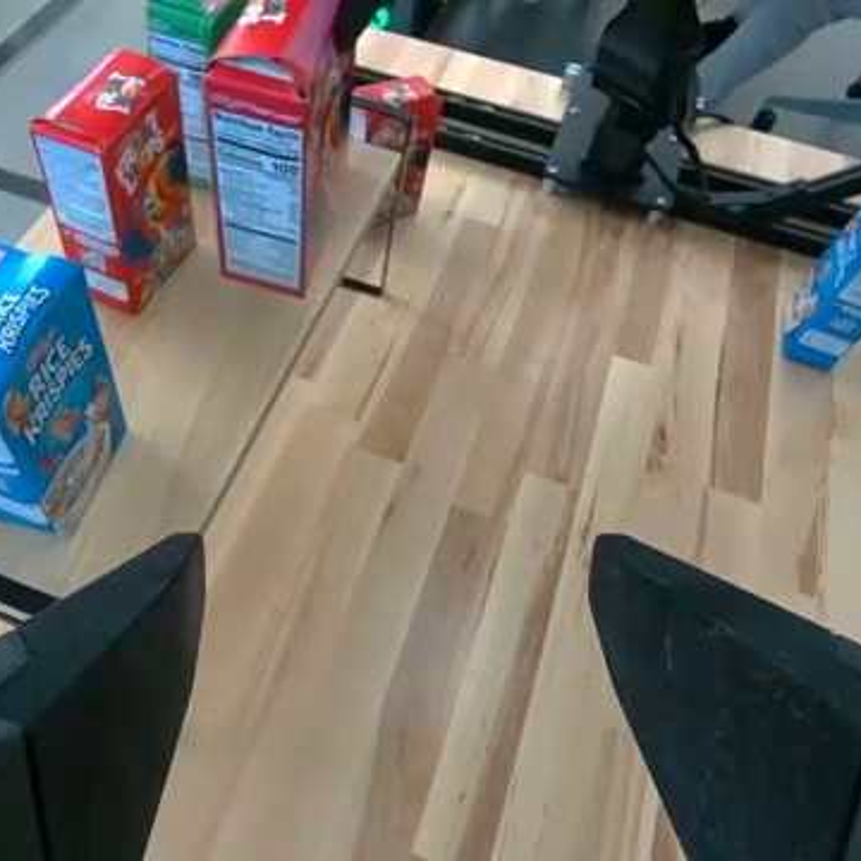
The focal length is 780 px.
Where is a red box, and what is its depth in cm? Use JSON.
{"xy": [106, 135], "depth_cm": 36.7}
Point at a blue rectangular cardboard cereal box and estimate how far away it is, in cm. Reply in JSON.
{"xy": [5, 369], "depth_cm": 29.0}
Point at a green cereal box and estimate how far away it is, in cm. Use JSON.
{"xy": [185, 51], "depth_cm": 44.4}
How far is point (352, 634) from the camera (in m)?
0.516
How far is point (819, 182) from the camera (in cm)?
70.7
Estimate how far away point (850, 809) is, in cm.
6.0
